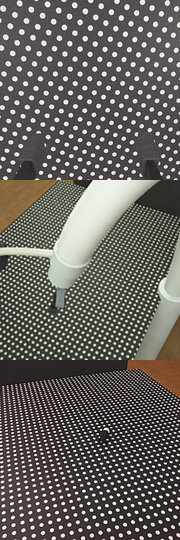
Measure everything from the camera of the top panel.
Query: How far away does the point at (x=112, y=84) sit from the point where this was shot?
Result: The camera is 27.5 centimetres from the point at (x=112, y=84).
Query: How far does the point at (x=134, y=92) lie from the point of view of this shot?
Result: About 28.0 centimetres from the camera.
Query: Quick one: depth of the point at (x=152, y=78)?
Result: Roughly 27.7 centimetres.
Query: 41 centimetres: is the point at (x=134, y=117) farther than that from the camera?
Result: No.
